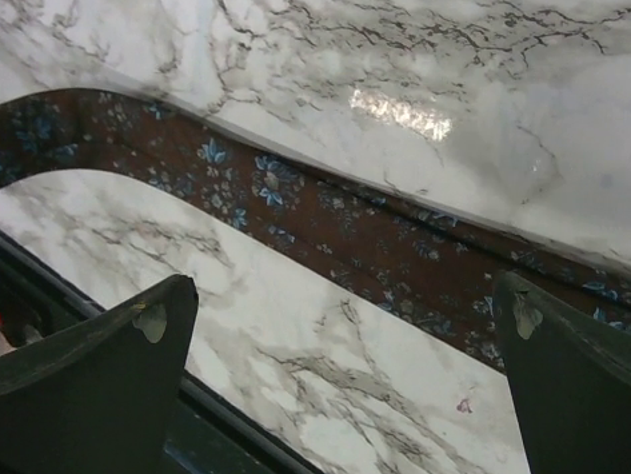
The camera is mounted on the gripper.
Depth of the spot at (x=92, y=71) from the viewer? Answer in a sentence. The depth of the spot at (x=92, y=71) is 12.1 in.
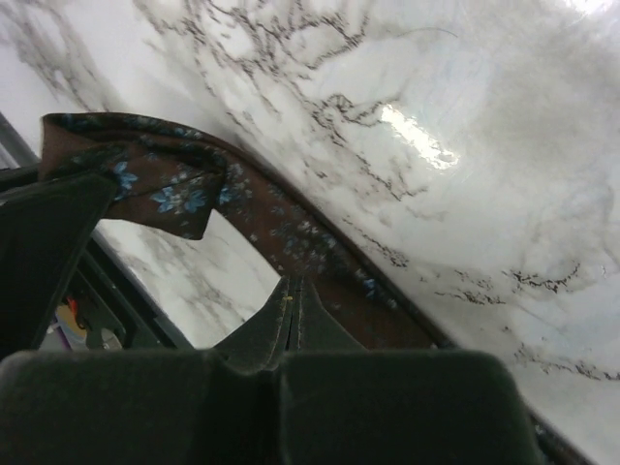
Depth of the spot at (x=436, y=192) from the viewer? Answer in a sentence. The depth of the spot at (x=436, y=192) is 5.1 in.
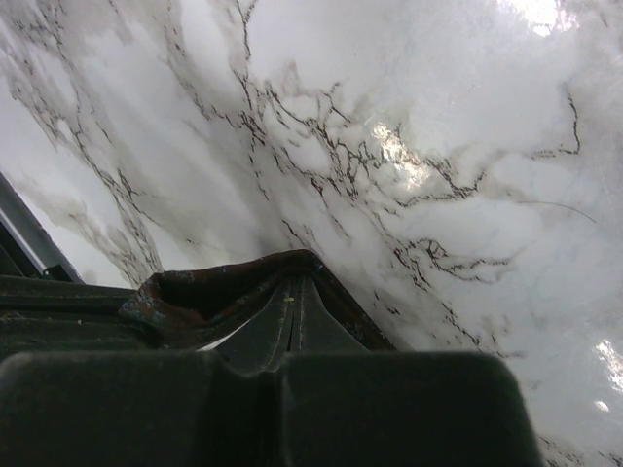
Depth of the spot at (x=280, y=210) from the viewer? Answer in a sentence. The depth of the spot at (x=280, y=210) is 5.9 in.
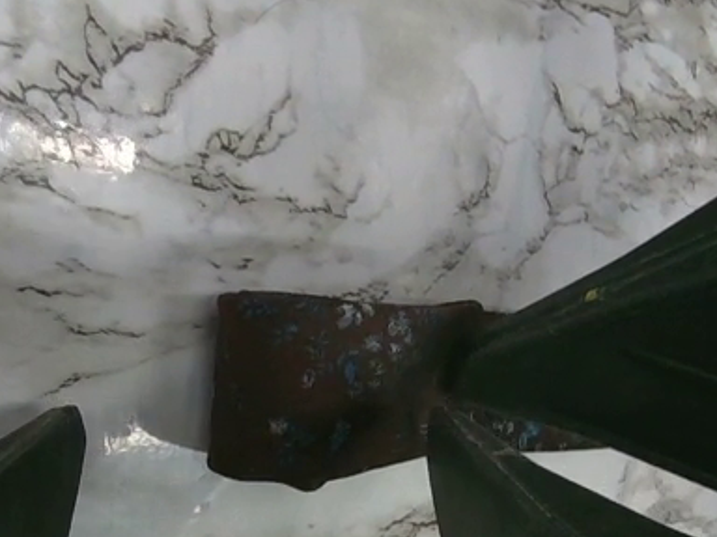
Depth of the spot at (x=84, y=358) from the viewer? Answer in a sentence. The depth of the spot at (x=84, y=358) is 6.0 in.
